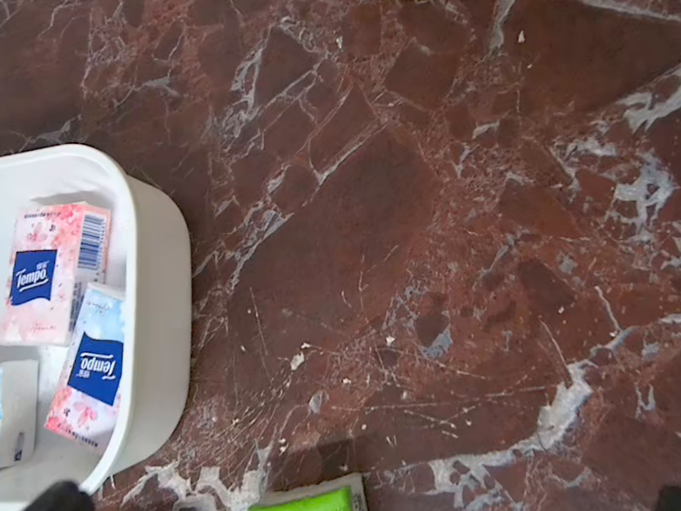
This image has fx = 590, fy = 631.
**Can you confirm whether the pink packet at (57, 260) is narrower than 3.9cm? (Y/N)**
N

**Does the pink packet at (57, 260) need moving right or left to be centred horizontally in the frame?**
right

